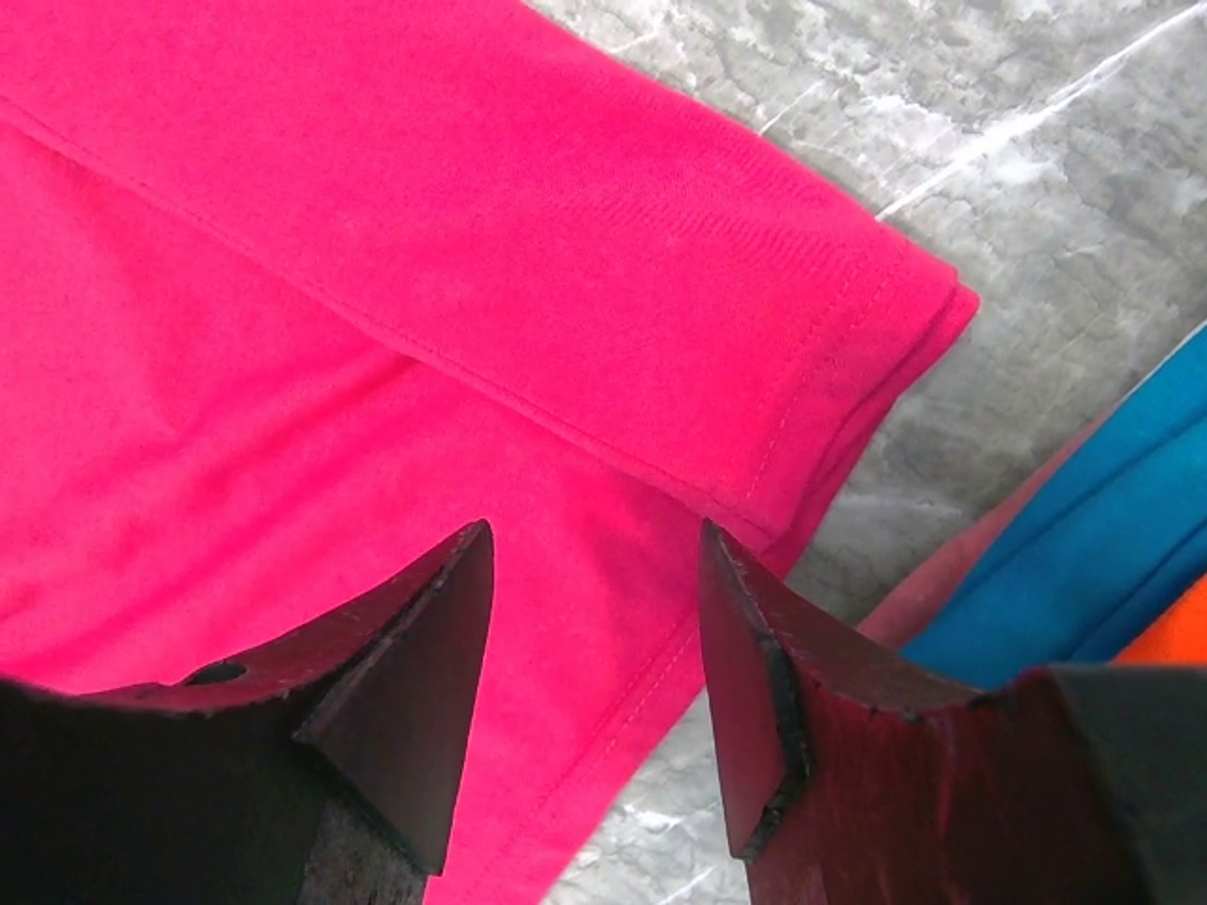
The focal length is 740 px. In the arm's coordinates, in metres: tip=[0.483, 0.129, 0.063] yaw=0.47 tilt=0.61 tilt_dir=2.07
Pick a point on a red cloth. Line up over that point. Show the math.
Red cloth: at (366, 278)
Where the gripper would land: (602, 482)
Offset right in the image ≈ -0.053 m
Offset up in the image ≈ 0.050 m
Image right, in the arm's axes = (cos(yaw), sin(yaw)) = (cos(0.47), sin(0.47)) = (0.892, 0.453)
Image up, in the arm's axes = (-sin(yaw), cos(yaw)) = (-0.453, 0.892)
Move = offset right × image right + offset up × image up = -0.053 × (0.892, 0.453) + 0.050 × (-0.453, 0.892) = (-0.070, 0.021) m
Goal = tip + move = (0.483, 0.129) + (-0.070, 0.021) = (0.413, 0.150) m
Length of the move = √((-0.070)² + 0.021²) = 0.073 m
Lined up to begin with (within 0.02 m)? 0.073 ≥ 0.02, so no
